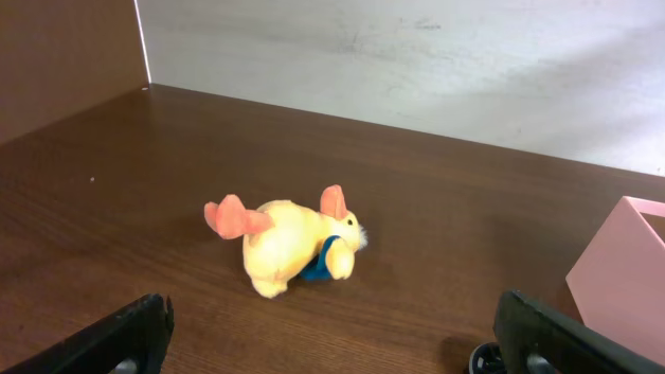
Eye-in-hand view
closer one (the spot at pixel x=373, y=107, the spot at pixel x=63, y=157) = spot at pixel x=63, y=157
depth order the spot at pixel x=637, y=24 vs the spot at pixel x=164, y=208 - farther = spot at pixel x=637, y=24
the spot at pixel x=427, y=129 camera range (mm) = 603
